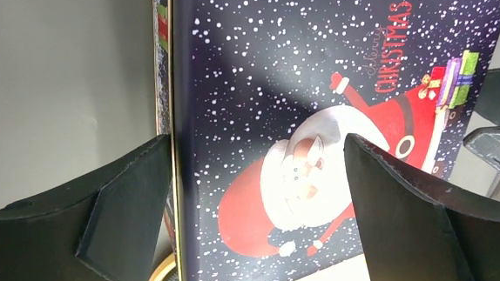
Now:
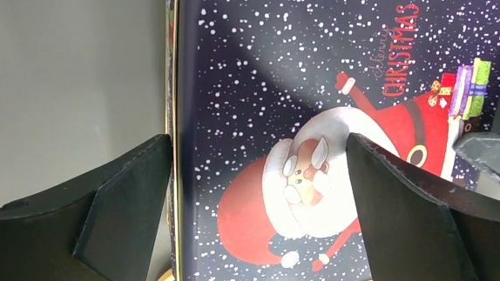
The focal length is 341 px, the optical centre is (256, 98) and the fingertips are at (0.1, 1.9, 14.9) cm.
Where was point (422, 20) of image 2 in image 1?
[414, 17]
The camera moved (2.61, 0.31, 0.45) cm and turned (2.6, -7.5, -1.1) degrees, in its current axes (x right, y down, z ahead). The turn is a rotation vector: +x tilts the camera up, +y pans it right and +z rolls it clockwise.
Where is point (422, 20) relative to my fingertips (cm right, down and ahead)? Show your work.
Same point in image 1: (414, 17)
Lens distortion: small
With the camera's turn undone = (414, 17) rotated by (-2.6, 7.5, 1.1) degrees = (472, 32)
Disparity in x = 472 − 422 = 50 px
Pixels from centre = 472 − 256 = 216 px
Depth = (focal length × move right − pixels from centre × move ahead) ÷ disparity = (341 × 2.61 − 216 × 0.45) ÷ 50 = (890.01 − 97.2) ÷ 50 = 792.81 ÷ 50 = 15.9 cm
Right of the camera = (x − centre x) × depth ÷ focal length = (422 − 256) × 15.9 ÷ 341 = 7.7 cm
Down from the camera = (y − centre y) × depth ÷ focal length = (20 − 98) × 15.9 ÷ 341 = -3.6 cm
Offset = (right, down, depth) − fingertips = (7.7, -3.6, 15.9) − (0.1, 1.9, 14.9) = (7.6, -5.5, 1.0) cm
Would closing now pinch that exact spot? no
